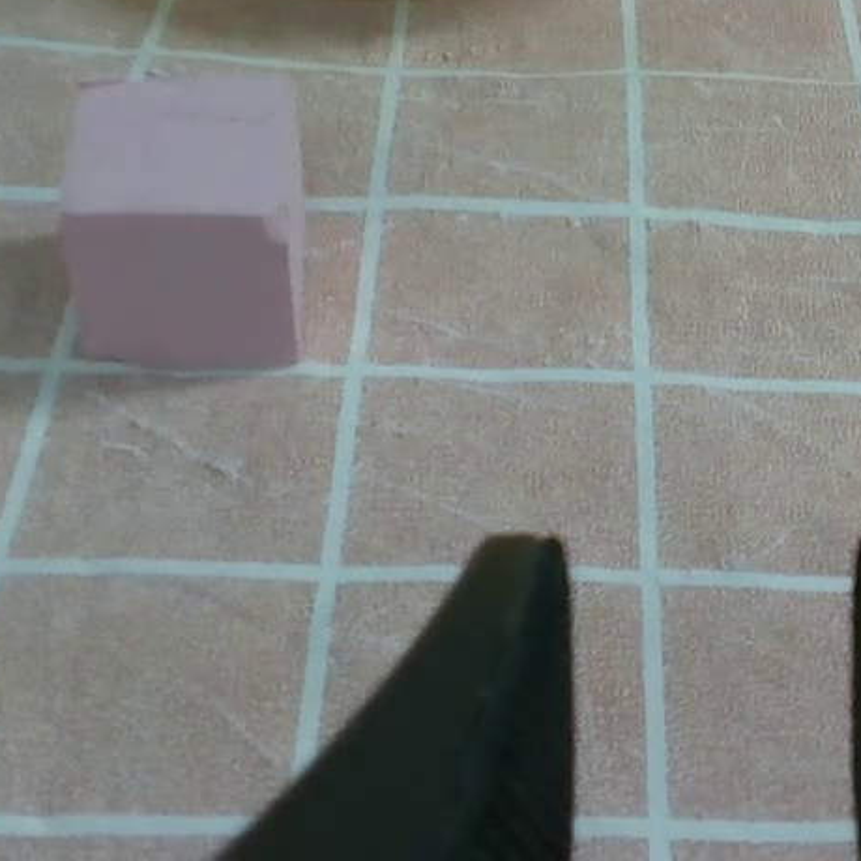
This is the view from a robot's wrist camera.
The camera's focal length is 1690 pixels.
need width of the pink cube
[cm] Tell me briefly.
roughly 3.6cm

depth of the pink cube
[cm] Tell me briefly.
Approximately 26.3cm.

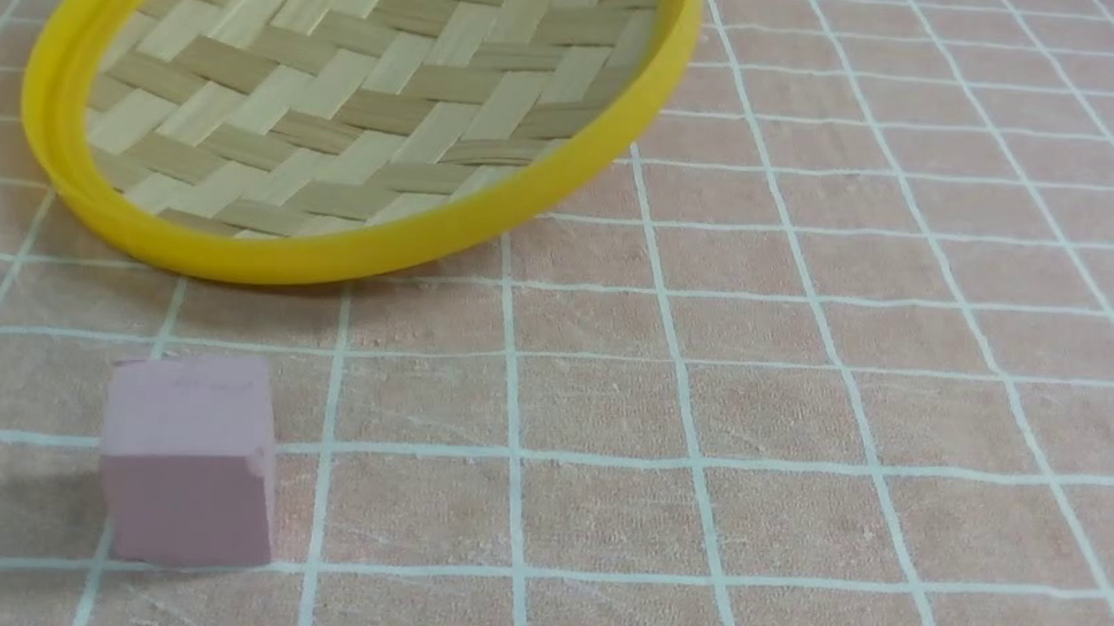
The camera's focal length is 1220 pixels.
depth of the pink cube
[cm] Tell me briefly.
Approximately 26.0cm.

